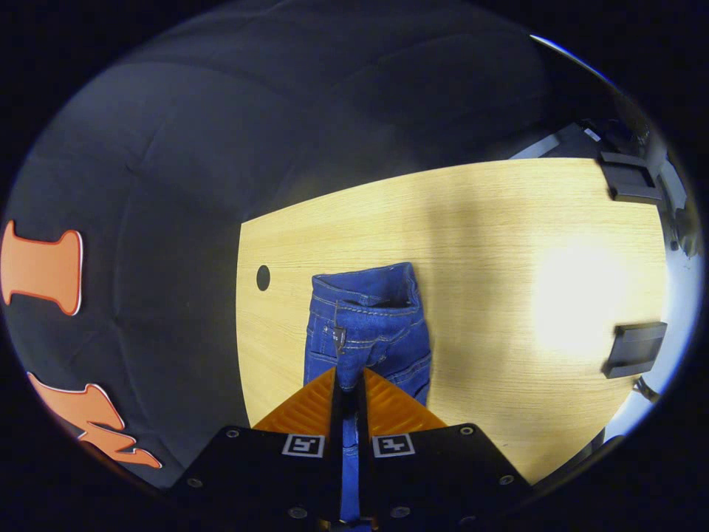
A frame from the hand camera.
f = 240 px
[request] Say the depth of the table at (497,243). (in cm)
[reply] Its depth is about 20 centimeters.
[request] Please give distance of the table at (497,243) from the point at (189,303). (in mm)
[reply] 595 millimeters or so.
